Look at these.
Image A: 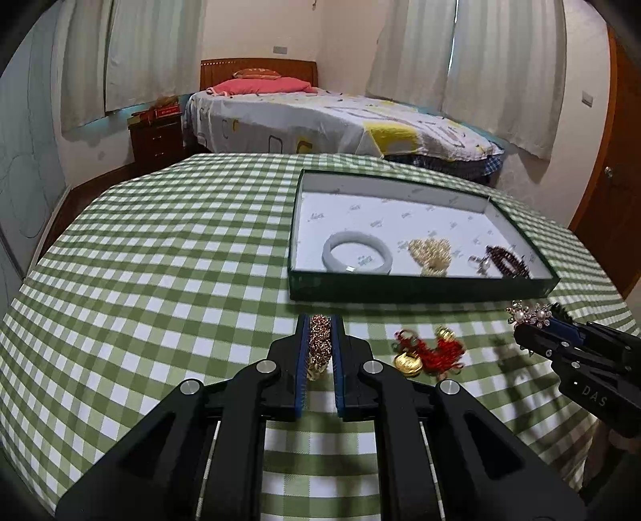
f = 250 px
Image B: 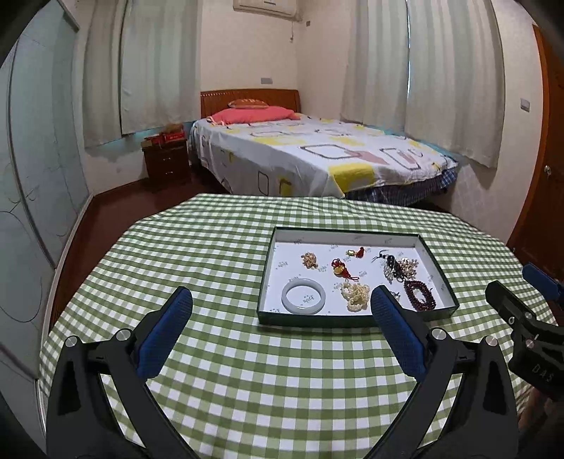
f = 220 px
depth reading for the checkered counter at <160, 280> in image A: 19.8 cm
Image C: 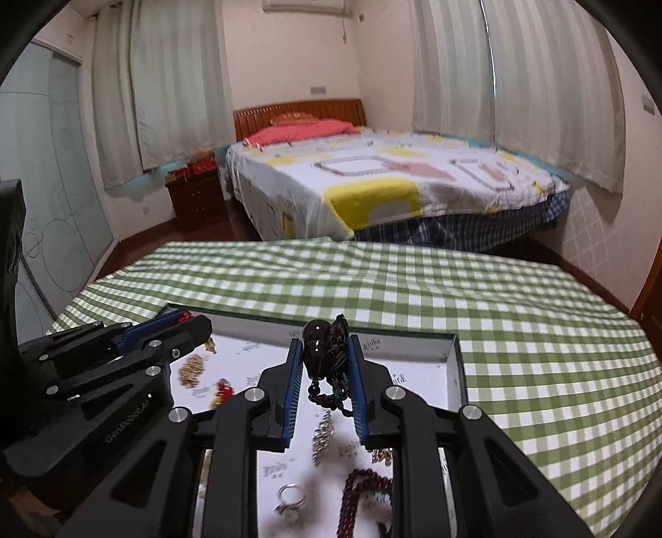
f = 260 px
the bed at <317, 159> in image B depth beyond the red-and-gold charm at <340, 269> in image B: 37.8 cm
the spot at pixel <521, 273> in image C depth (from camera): 33.8 cm
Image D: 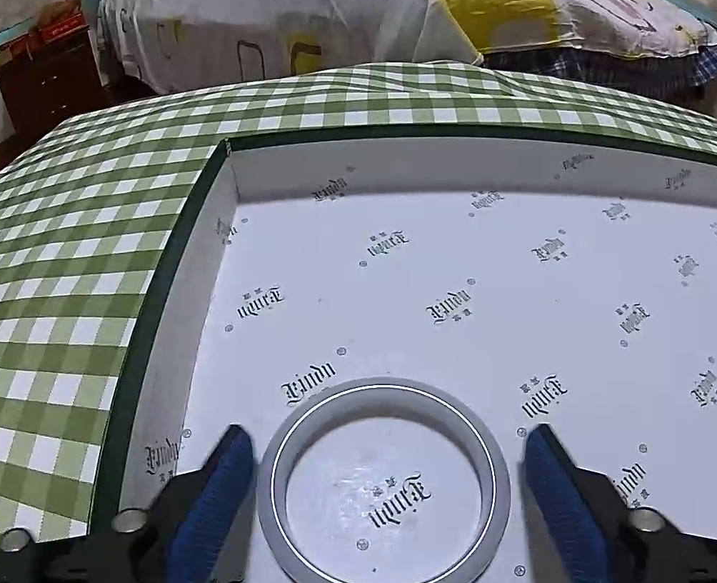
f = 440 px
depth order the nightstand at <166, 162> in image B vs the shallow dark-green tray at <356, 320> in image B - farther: the nightstand
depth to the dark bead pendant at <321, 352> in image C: 11.2 cm
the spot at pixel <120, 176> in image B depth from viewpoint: 189.2 cm
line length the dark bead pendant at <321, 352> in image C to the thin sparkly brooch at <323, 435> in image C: 10.8 cm
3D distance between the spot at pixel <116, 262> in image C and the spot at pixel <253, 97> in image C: 195.9 cm
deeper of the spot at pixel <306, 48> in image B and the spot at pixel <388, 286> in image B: the spot at pixel <306, 48> in image B
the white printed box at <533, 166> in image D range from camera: 20.4 cm
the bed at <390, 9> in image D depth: 40.9 cm
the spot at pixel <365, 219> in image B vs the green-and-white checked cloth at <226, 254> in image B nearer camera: the green-and-white checked cloth at <226, 254> in image B
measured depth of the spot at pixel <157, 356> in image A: 14.3 cm
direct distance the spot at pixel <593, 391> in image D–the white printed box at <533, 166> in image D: 12.1 cm
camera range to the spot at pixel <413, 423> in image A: 4.8 cm
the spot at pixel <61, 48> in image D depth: 131.8 cm
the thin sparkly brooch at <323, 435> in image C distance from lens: 17.4 cm
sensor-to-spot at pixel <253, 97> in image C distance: 187.0 cm
